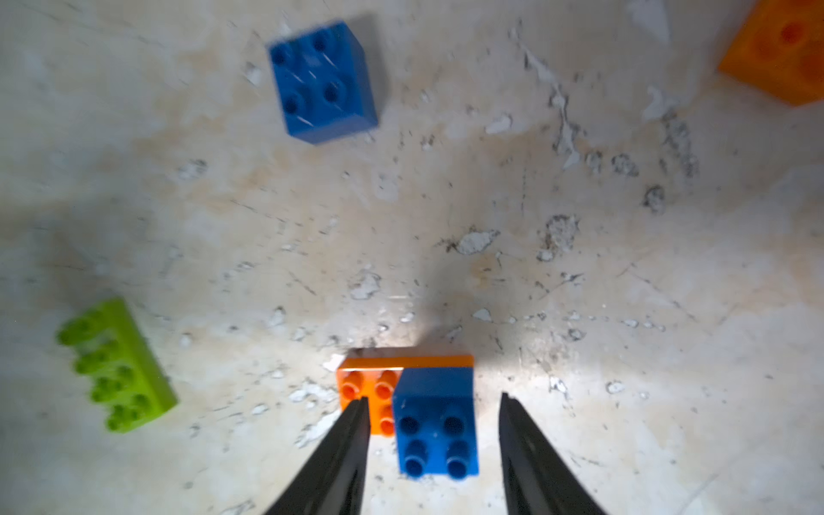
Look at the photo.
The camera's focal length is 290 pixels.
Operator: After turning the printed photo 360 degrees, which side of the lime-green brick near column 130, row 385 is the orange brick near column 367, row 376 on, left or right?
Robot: Right
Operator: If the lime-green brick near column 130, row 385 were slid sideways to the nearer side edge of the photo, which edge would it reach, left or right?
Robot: Left
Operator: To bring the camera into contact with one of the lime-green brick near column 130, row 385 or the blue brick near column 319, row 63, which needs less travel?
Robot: The blue brick
